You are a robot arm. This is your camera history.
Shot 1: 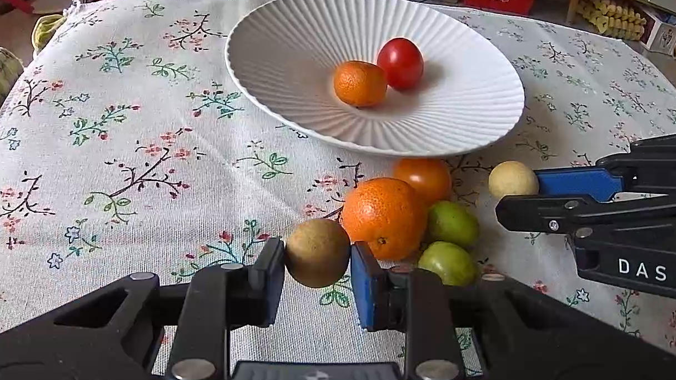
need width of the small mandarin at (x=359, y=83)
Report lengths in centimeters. 3.6
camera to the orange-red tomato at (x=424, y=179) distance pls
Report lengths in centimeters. 21.6
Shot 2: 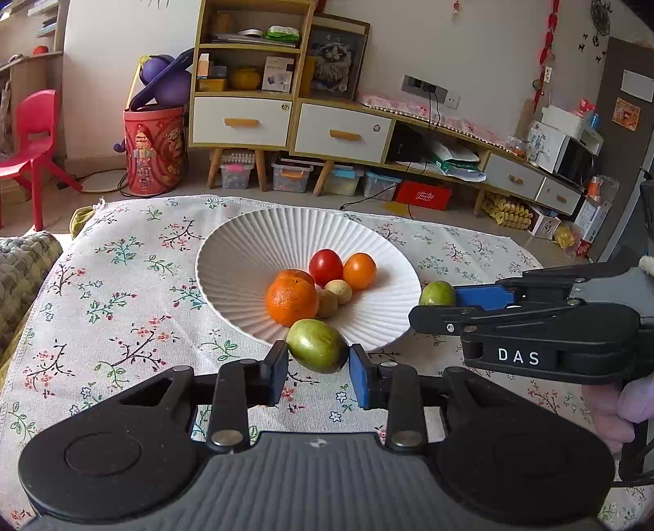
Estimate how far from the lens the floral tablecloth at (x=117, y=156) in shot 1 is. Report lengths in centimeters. 23.3
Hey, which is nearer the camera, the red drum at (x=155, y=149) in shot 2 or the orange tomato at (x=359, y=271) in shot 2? orange tomato
